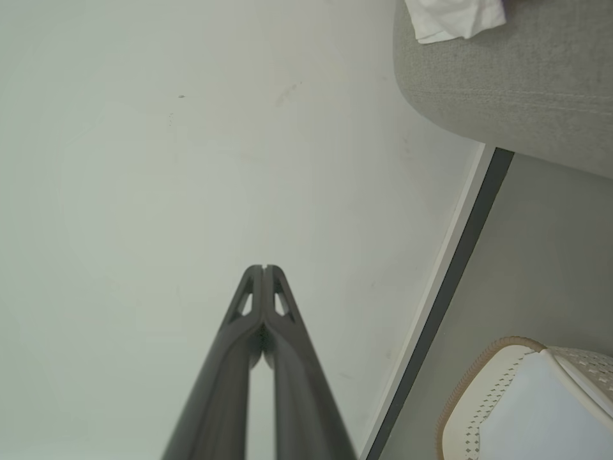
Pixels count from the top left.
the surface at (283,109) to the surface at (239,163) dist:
0.11 meters
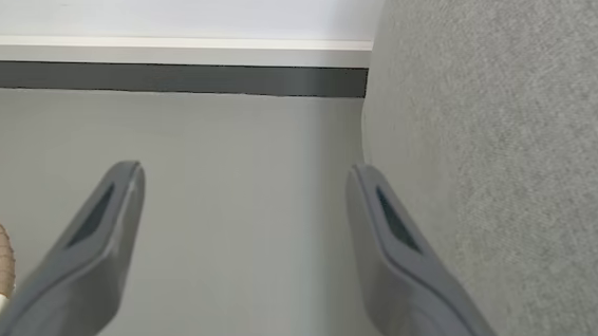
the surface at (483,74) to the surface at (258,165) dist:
0.34 meters
